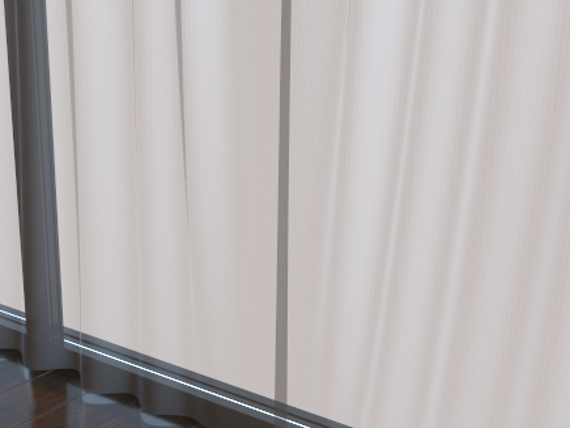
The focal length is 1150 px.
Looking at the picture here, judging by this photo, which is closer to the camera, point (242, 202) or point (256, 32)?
point (256, 32)

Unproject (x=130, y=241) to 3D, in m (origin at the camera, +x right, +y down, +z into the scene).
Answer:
(-0.30, 0.05, 2.23)

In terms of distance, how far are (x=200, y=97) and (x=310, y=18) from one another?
250mm

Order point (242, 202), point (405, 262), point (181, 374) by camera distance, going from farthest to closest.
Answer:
point (181, 374), point (242, 202), point (405, 262)

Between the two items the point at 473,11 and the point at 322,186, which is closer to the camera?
the point at 473,11

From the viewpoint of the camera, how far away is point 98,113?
2129 millimetres

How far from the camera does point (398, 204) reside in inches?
71.9

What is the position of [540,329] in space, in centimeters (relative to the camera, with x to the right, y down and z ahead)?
(39, 17, 173)

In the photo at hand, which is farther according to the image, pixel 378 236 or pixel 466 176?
pixel 378 236

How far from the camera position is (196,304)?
2102mm

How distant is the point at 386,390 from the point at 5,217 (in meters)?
0.93

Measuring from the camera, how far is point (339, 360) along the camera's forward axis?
196cm

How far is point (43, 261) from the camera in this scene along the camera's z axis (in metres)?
2.33

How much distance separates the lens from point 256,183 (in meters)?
1.98

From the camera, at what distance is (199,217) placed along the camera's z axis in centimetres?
204

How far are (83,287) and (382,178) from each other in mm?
708

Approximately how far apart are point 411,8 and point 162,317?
0.79 metres

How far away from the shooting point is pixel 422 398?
1.94 m

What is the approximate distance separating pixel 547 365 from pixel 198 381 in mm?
738

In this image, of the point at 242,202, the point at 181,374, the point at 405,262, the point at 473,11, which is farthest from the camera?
the point at 181,374

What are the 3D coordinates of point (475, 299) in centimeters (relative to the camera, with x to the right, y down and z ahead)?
(29, 13, 177)

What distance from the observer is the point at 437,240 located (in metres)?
1.84

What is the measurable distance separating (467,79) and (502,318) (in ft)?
1.22
